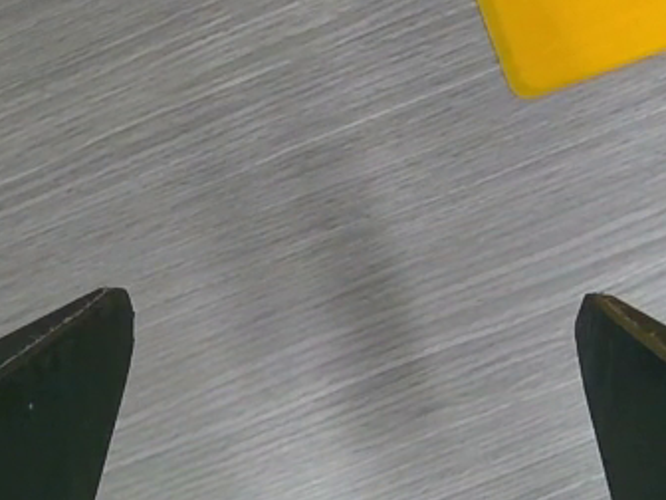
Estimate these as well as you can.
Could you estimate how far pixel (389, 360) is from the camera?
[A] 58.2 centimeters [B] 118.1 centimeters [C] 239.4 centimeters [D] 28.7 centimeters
D
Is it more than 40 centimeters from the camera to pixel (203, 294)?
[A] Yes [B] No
B
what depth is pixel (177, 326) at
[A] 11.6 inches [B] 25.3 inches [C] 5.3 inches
A
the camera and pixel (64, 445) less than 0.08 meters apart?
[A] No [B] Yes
A
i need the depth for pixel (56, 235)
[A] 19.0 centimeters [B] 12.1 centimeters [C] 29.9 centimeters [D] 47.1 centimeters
C
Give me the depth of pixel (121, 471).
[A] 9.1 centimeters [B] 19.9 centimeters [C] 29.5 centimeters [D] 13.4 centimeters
C
